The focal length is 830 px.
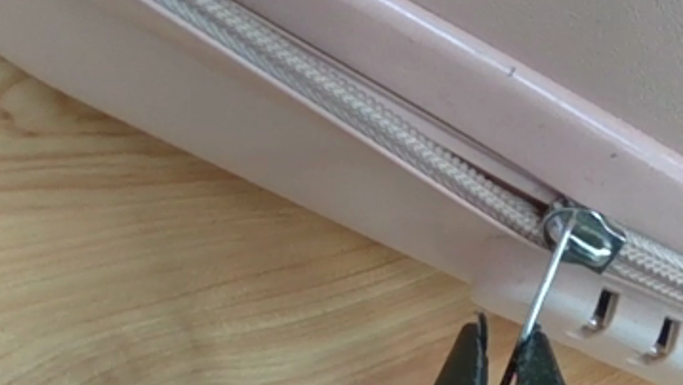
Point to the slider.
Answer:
(586, 237)

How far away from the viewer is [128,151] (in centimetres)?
24.5

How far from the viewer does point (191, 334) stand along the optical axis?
9.15 inches

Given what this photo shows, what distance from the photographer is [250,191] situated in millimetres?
251

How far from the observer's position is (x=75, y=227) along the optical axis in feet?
0.769

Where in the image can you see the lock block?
(636, 338)

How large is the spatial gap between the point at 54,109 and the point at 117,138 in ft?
0.057

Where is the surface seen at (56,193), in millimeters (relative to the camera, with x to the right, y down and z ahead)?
(-73, 1, 236)

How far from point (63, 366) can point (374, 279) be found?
0.283 feet

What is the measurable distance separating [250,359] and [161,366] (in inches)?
0.91

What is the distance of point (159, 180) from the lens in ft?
0.803

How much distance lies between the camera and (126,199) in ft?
0.789

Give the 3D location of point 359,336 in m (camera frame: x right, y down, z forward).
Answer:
(0.006, 0.042, 0.244)

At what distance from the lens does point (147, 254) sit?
9.33 inches

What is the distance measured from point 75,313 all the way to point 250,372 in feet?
0.154

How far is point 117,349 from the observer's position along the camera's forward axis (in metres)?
0.226
